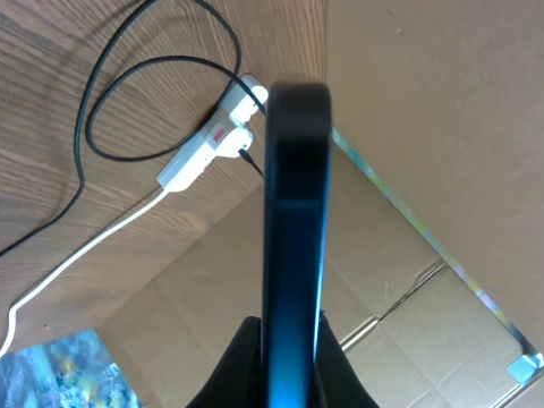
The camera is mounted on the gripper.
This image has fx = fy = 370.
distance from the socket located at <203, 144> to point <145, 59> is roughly 171 mm
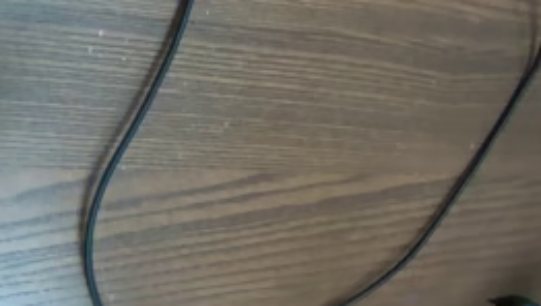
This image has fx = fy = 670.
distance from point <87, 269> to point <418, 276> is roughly 253 mm
